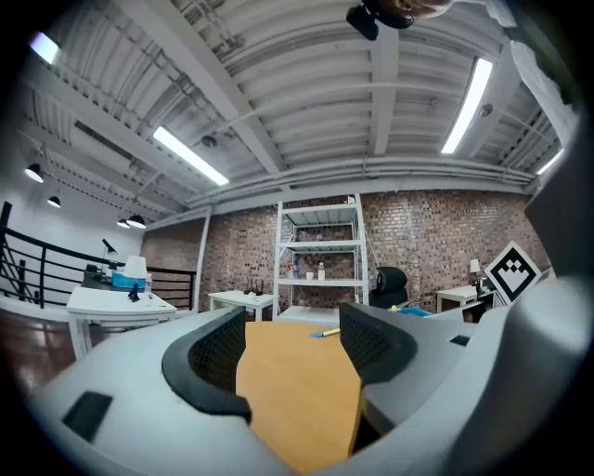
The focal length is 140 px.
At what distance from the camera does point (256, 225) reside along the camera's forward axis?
275.7 cm

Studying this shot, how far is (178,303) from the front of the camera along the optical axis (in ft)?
9.238

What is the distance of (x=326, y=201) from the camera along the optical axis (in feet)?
7.958

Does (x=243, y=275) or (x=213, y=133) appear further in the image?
(x=243, y=275)

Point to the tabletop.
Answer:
(298, 391)

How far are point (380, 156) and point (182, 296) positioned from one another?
5137mm

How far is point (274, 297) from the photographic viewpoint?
1.491 metres

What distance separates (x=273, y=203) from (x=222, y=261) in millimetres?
1683

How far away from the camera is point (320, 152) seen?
7.116 feet

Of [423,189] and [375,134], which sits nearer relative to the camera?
[375,134]

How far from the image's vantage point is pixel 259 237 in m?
2.660

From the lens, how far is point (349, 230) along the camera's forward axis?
214.1cm

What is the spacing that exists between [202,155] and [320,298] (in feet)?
10.545

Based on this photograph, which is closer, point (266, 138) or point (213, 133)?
point (213, 133)

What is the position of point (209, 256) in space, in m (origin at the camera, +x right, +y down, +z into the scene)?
(-2.068, 0.452, 3.014)

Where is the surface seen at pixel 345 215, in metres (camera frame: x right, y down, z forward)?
(0.683, -0.303, 1.856)

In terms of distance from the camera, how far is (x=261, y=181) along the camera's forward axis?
2504 mm

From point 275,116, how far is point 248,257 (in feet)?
7.835
